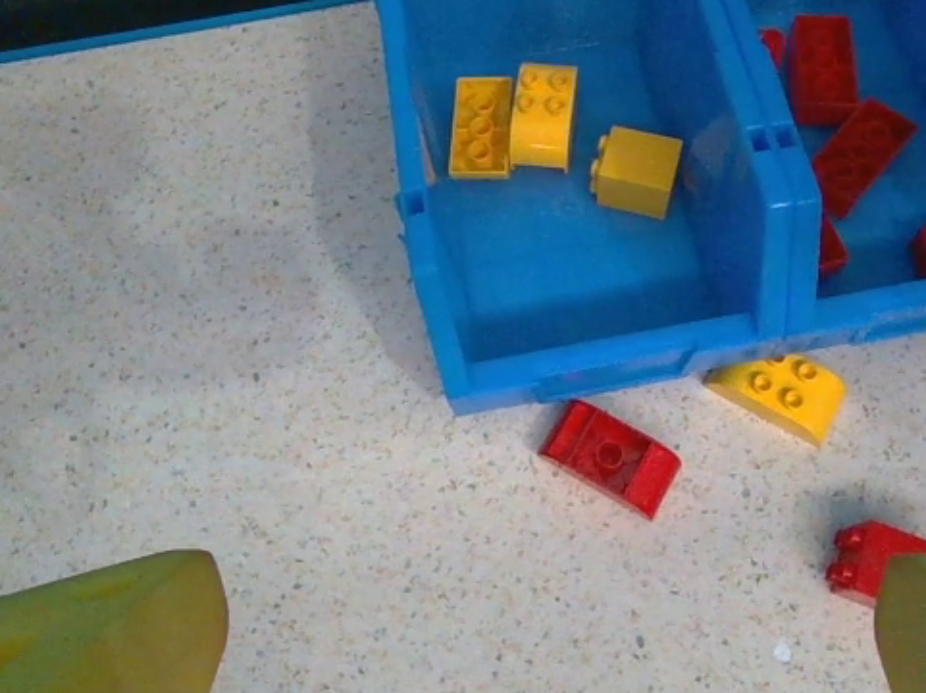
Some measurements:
Question: Would moving the yellow lego @ [790, 391] a bit to the left, as the camera sees it, bring it sideways closer to the red lego @ [605, 453]?
Answer: Yes.

Question: If you stood in front of the camera facing into its lens, which hand would be on the side of the red lego @ [605, 453]: left or right?
Answer: Left.

Question: Could the gripper sweep through the whole left half of the photo and hit the yellow lego @ [790, 391]?
Answer: No.

